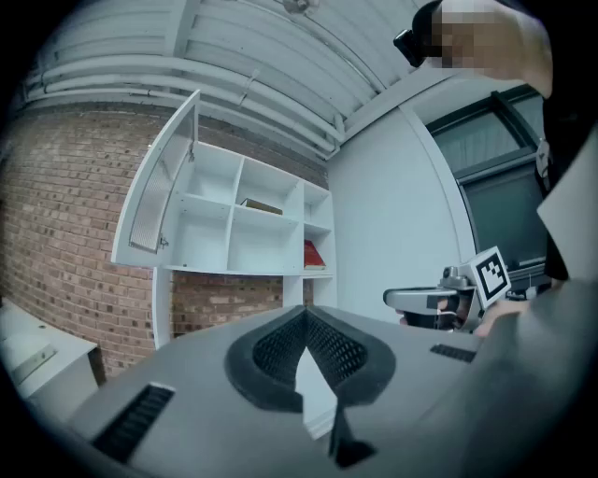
Input: Camera-to-point at (312,213) range?
Output: 120.4cm
Input: Of the point at (204,160) and the point at (373,128), which is a longer way from the camera?
Output: the point at (373,128)
Input: So how far away from us is the point at (240,211) in this picture?
Output: 69.0cm
Input: What's the z-distance of the point at (279,183) from the camera?
Output: 96.3cm
